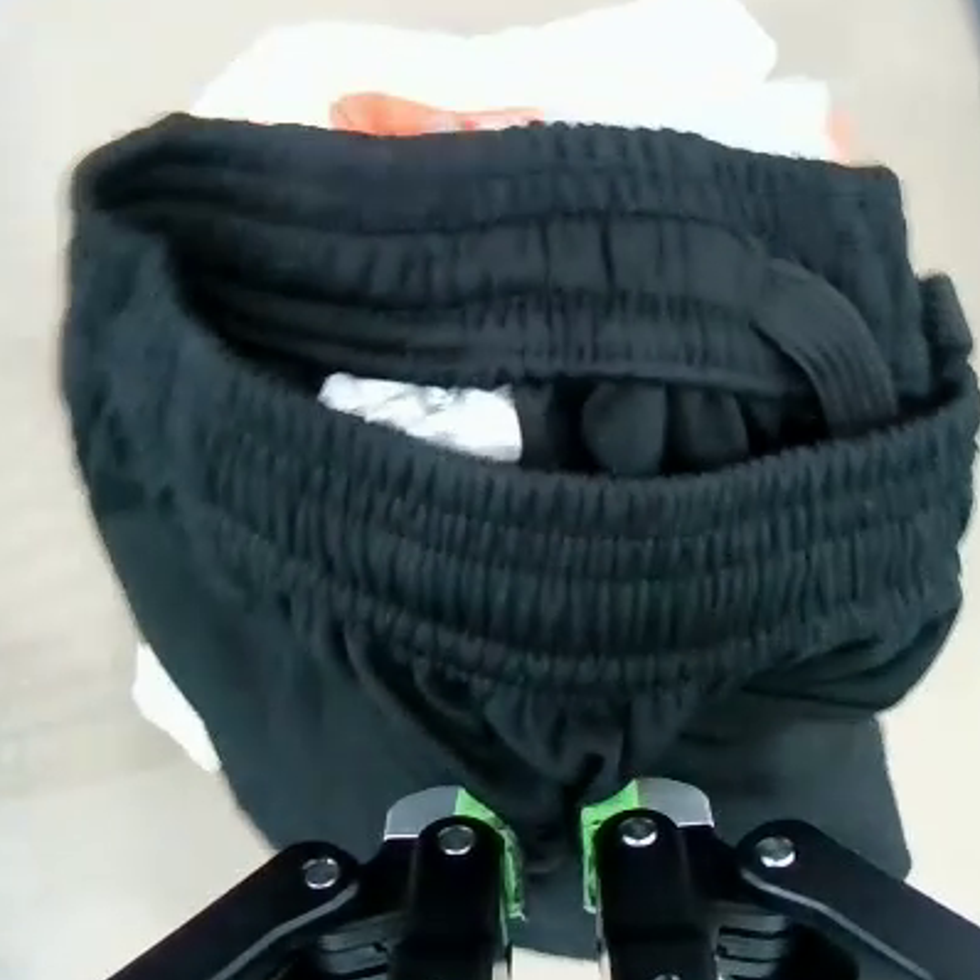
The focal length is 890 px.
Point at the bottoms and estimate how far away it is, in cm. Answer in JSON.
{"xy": [545, 533], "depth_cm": 10.5}
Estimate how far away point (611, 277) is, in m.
0.11
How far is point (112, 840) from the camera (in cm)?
33.8
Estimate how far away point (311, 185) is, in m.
0.12
